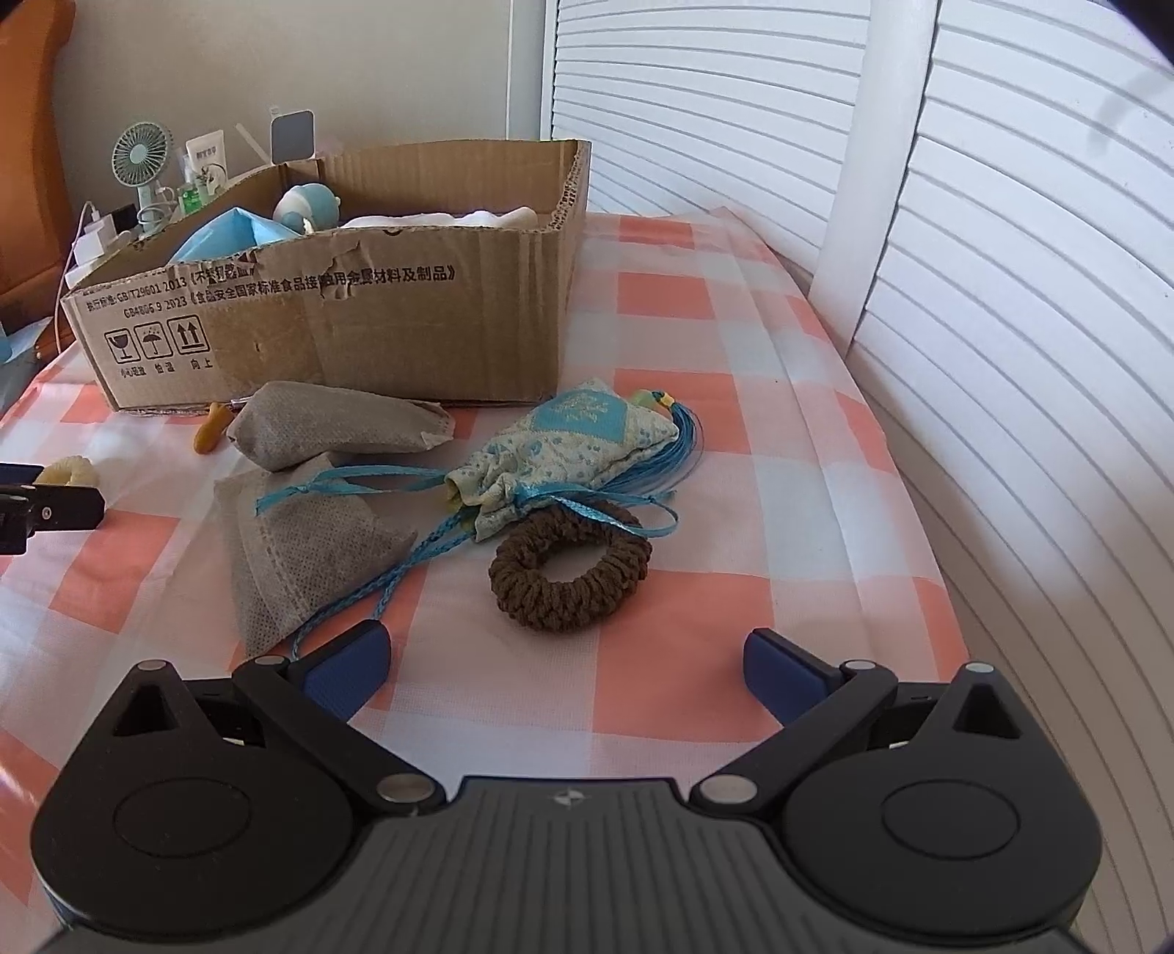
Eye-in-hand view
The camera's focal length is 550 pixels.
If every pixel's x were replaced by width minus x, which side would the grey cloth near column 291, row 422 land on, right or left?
Right.
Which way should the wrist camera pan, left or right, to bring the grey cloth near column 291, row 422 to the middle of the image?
Left.
